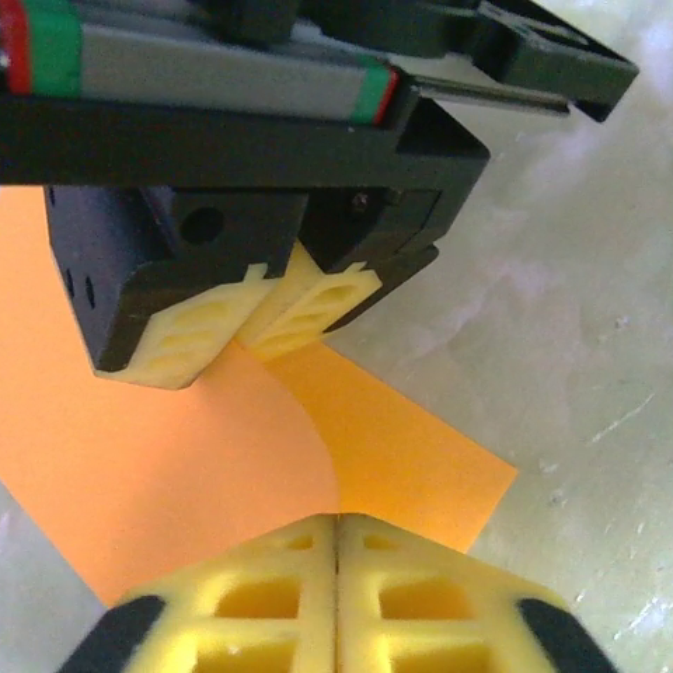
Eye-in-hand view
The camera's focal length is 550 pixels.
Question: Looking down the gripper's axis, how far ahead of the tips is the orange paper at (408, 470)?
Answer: 4 centimeters

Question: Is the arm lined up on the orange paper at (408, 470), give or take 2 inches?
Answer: yep

